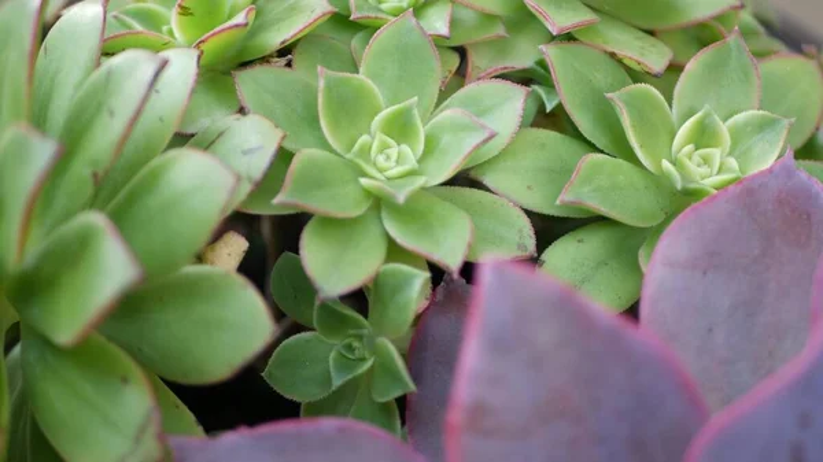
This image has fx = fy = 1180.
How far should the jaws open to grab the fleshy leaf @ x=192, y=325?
23 millimeters
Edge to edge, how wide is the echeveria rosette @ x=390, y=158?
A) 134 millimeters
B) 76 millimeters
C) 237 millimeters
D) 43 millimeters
B)
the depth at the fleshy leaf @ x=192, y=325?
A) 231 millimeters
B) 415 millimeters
A)
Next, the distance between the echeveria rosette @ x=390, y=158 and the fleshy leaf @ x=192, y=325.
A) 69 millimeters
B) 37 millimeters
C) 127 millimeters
A)
